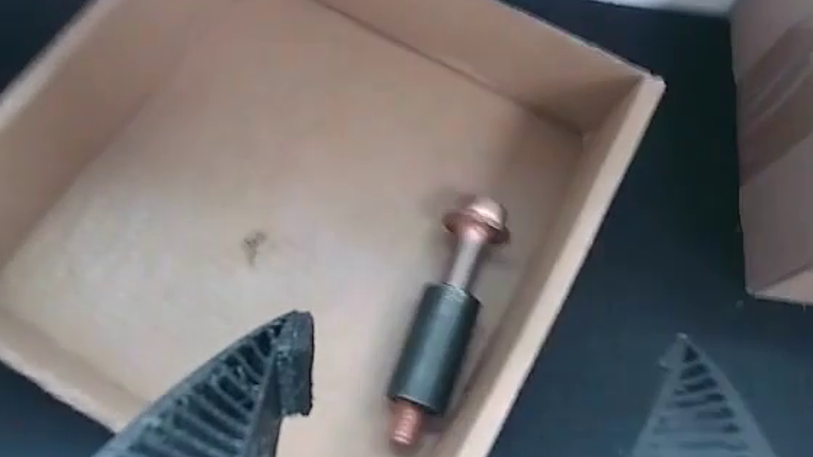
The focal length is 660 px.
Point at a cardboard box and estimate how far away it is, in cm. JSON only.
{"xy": [234, 131], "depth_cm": 22.3}
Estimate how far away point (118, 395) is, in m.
0.179
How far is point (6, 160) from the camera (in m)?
0.185
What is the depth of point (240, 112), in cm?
22.6
